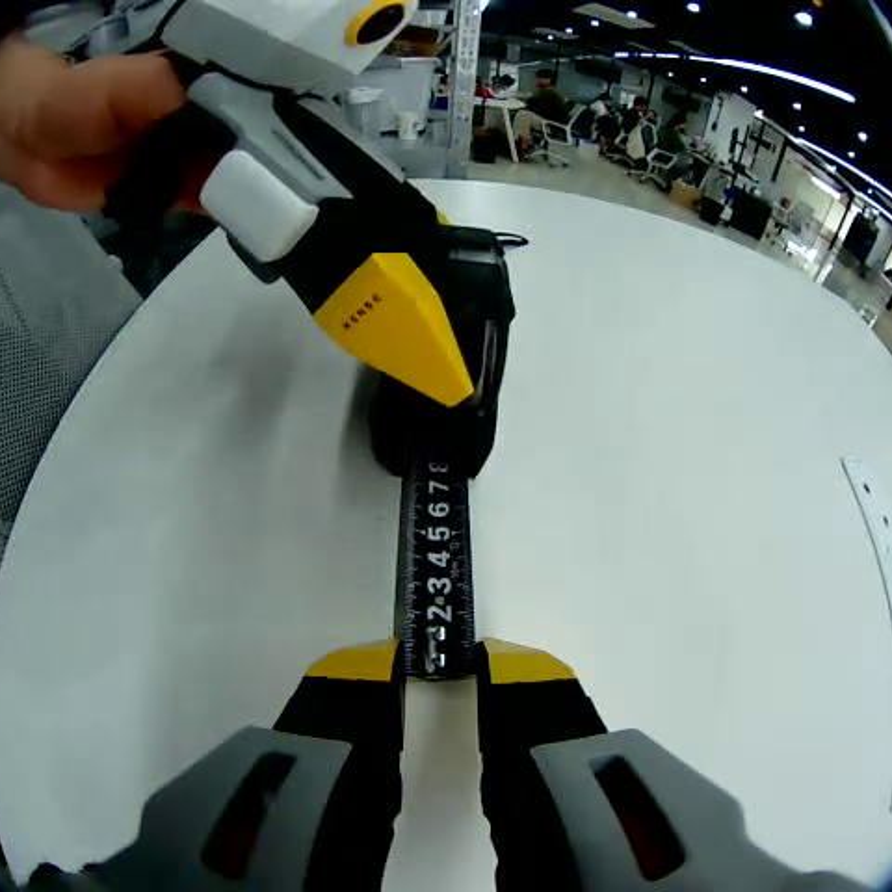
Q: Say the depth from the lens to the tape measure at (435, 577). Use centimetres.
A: It's roughly 12.2 centimetres from the lens.
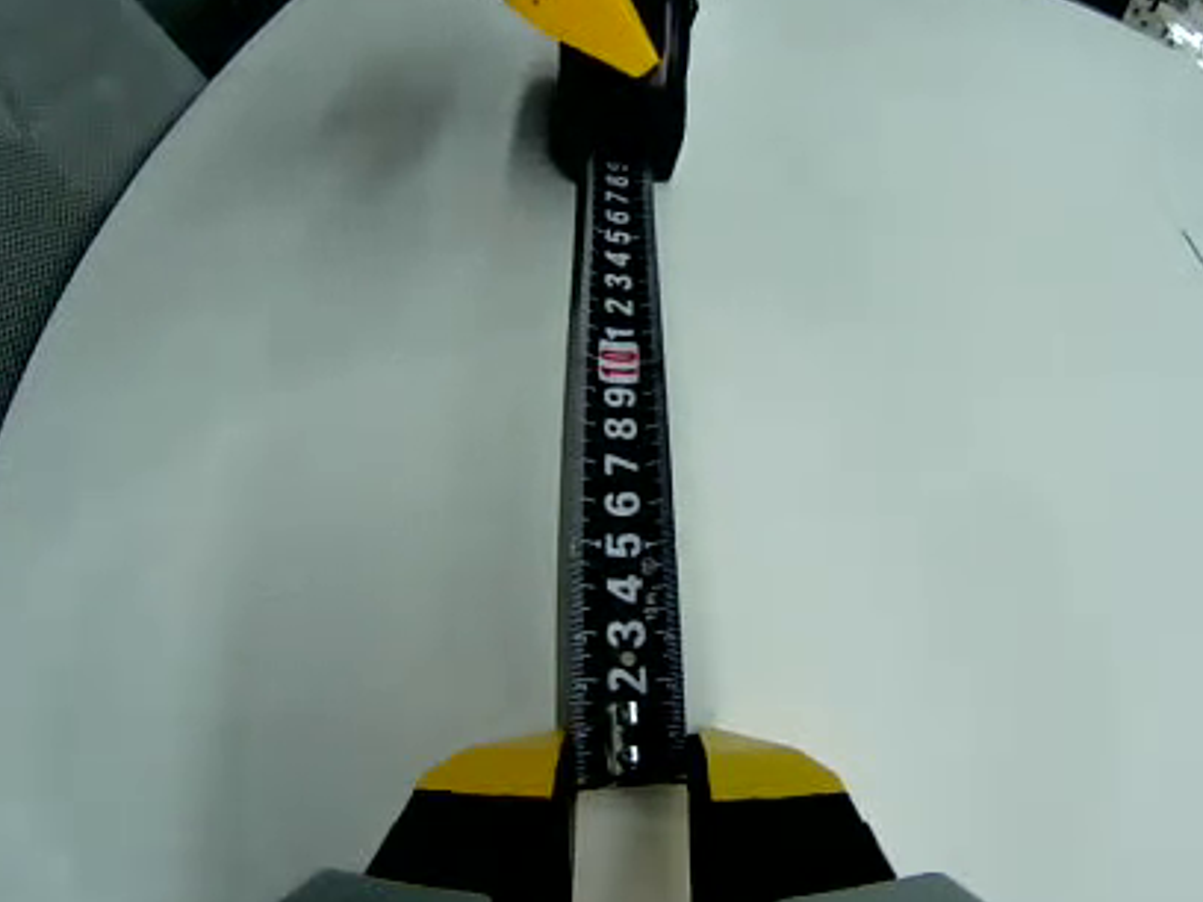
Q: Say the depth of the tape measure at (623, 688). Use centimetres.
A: It's roughly 11.6 centimetres from the lens.
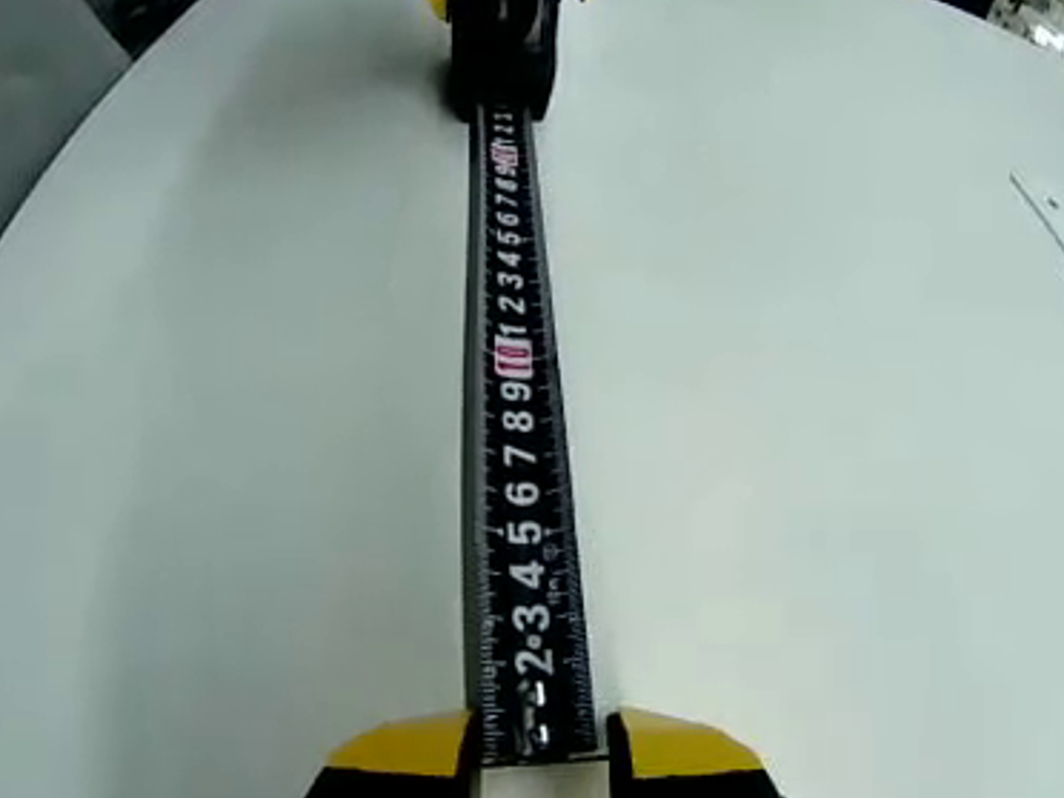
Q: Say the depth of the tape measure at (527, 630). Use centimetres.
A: It's roughly 12.6 centimetres from the lens.
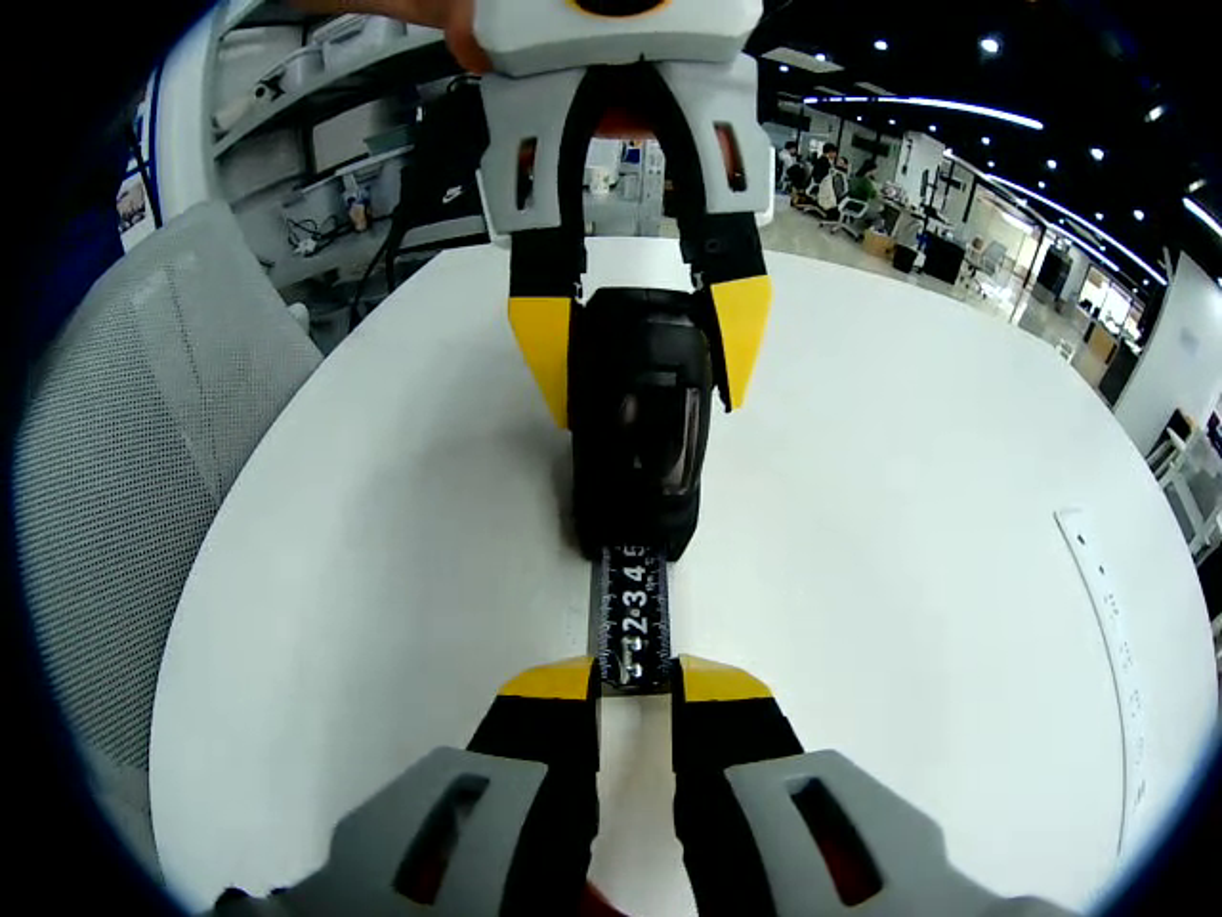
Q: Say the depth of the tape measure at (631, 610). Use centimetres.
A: It's roughly 12.5 centimetres from the lens.
